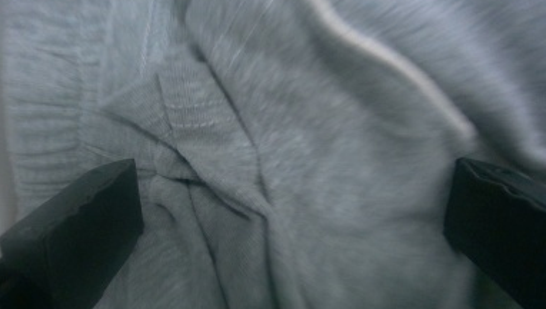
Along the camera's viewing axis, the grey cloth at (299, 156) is 9.5cm out.
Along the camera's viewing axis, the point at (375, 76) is 9.0cm out.
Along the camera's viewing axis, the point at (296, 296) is 9.5cm out.
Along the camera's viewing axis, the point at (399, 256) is 9.3cm out.
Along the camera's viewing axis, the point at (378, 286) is 9.5cm out.
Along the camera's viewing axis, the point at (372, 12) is 8.9cm out.
